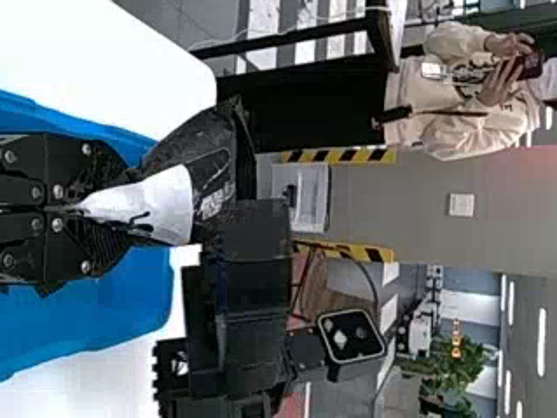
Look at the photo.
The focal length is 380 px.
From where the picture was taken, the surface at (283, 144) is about 1738 mm away.
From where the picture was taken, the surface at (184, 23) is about 1731 mm away.
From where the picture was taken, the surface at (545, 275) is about 1961 mm away.
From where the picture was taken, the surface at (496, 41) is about 1197 mm away.
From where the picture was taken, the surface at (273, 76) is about 1650 mm away.
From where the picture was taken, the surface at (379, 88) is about 1468 mm away.
